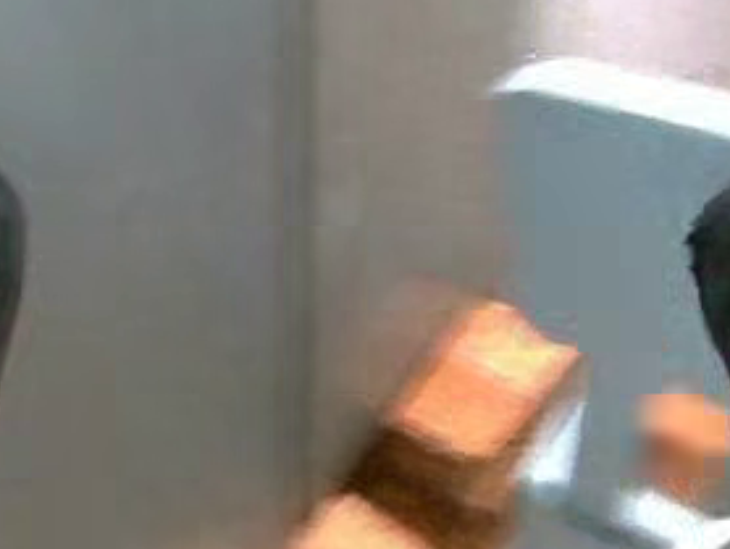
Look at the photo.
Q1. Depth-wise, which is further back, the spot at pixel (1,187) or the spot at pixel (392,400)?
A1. the spot at pixel (392,400)

